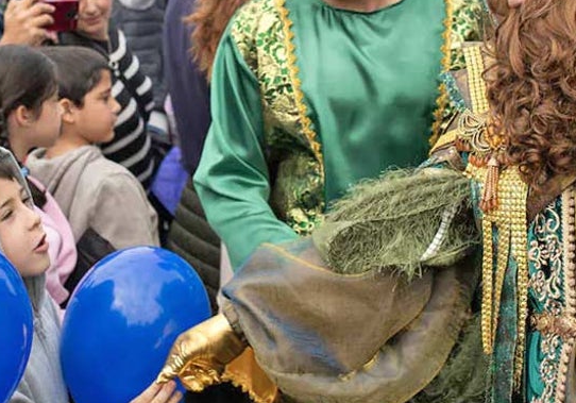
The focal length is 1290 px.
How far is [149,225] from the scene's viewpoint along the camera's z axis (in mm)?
3942

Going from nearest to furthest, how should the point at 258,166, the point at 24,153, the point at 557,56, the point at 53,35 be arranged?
the point at 557,56
the point at 258,166
the point at 24,153
the point at 53,35

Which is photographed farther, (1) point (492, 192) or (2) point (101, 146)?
(2) point (101, 146)

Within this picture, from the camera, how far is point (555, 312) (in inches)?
90.9

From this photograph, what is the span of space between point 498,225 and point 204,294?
801 mm

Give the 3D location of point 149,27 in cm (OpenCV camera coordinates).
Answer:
(-62, -78, 575)

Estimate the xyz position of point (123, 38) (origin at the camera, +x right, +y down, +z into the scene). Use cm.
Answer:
(-64, -63, 498)

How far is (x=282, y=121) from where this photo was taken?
9.86 ft

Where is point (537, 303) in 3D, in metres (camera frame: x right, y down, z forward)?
(0.44, 0.18, 2.33)

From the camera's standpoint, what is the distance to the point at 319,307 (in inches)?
94.7

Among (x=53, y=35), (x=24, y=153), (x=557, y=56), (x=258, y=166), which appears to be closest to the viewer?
(x=557, y=56)

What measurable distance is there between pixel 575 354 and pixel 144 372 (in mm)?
898

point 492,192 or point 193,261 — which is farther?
point 193,261

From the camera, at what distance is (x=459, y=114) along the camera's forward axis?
2.48 m

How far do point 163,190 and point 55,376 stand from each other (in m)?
1.94

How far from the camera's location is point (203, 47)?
12.4ft

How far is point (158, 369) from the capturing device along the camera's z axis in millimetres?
2712

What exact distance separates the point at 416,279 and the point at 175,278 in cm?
58

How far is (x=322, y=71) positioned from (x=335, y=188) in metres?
0.27

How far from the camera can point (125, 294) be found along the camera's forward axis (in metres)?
2.69

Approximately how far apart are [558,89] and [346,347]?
2.00 feet

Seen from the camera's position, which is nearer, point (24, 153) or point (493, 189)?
point (493, 189)

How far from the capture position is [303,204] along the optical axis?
302 cm
